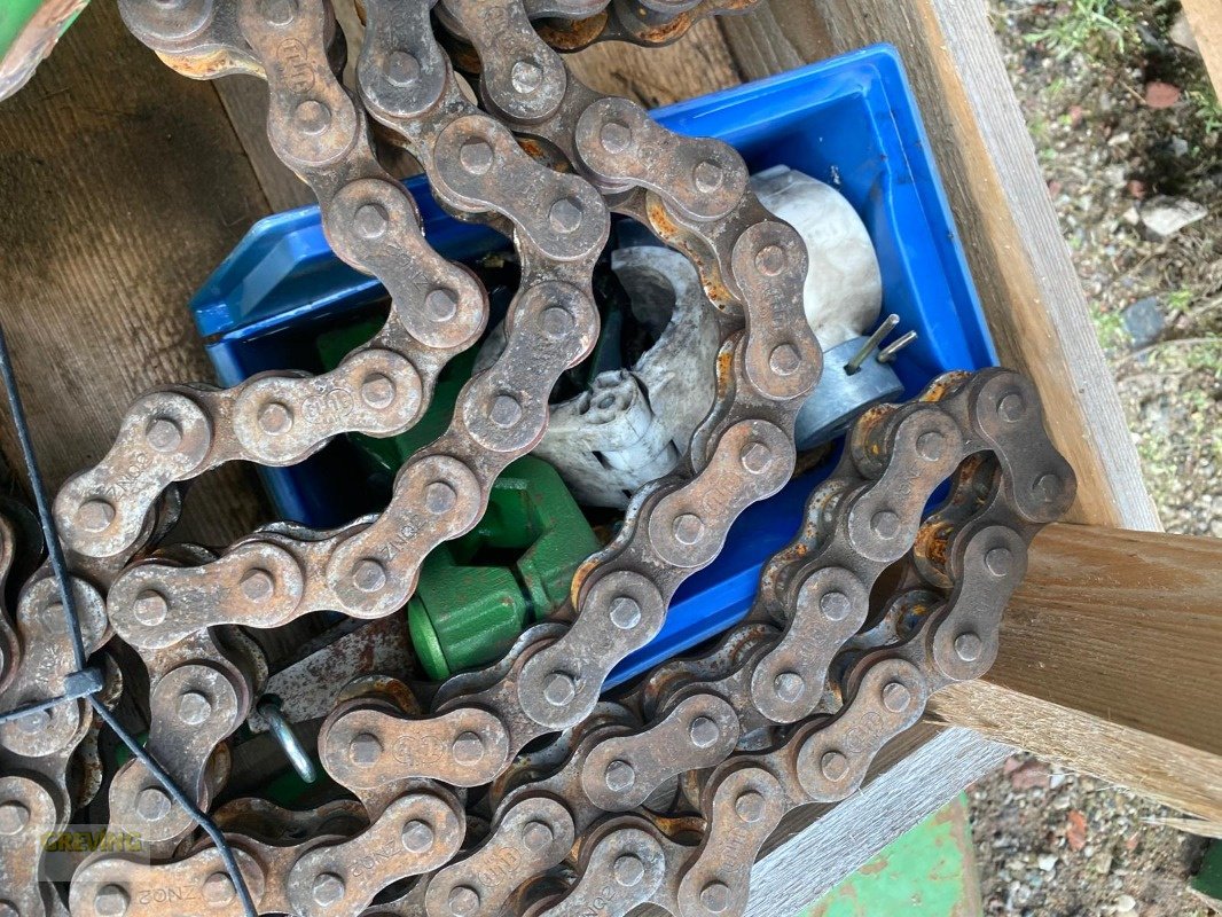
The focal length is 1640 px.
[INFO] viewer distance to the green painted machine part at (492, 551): 18.0 inches.
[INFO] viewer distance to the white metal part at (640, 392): 17.5 inches.
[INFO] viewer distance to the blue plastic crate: 18.6 inches.
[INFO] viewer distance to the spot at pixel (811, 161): 19.3 inches.
